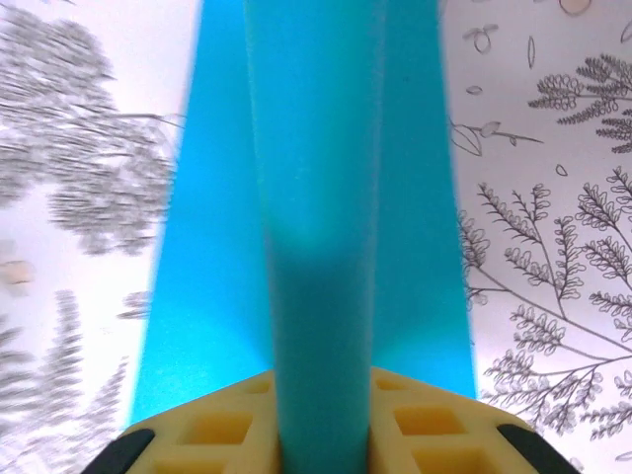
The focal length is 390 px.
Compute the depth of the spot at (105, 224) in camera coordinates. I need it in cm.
approx. 12.0 cm
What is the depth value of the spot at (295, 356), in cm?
approx. 5.4 cm
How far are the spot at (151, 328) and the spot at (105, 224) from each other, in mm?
approx. 36 mm
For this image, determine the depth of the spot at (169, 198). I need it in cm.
approx. 11.9 cm
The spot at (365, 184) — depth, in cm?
approx. 4.8 cm
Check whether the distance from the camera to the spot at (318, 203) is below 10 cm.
yes
